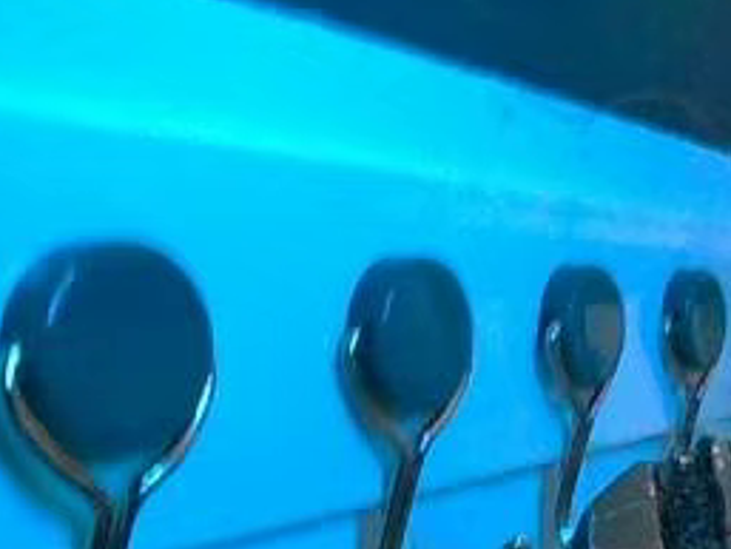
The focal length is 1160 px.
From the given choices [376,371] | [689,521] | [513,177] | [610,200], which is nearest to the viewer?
[689,521]

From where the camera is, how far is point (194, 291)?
0.100 metres

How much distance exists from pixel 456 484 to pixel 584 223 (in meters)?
0.047

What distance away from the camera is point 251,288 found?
0.111m

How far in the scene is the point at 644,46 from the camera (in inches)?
7.38

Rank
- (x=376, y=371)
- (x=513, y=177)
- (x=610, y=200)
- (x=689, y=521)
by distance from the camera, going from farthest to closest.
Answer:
(x=610, y=200)
(x=513, y=177)
(x=376, y=371)
(x=689, y=521)

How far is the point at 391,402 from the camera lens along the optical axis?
0.401ft

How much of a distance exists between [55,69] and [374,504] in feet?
0.185

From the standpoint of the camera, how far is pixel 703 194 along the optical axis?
0.204 m

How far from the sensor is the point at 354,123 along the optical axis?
0.126 meters

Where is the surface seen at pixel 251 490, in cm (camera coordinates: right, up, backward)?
(-1.0, -2.0, -11.1)

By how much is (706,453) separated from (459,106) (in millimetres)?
62

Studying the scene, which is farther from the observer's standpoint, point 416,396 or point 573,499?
point 573,499

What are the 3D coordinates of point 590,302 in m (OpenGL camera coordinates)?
(0.031, -0.004, -0.158)

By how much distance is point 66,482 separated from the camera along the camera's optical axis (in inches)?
3.67

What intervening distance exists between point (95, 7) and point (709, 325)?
0.415 feet

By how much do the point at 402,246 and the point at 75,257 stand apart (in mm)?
46

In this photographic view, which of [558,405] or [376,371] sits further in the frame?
[558,405]

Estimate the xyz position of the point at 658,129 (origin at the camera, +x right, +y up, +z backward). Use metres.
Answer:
(0.050, 0.024, -0.192)

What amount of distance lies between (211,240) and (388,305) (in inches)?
0.88

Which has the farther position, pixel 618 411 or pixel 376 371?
pixel 618 411

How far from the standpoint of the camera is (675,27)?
0.198 m

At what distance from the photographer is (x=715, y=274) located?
20.5 cm
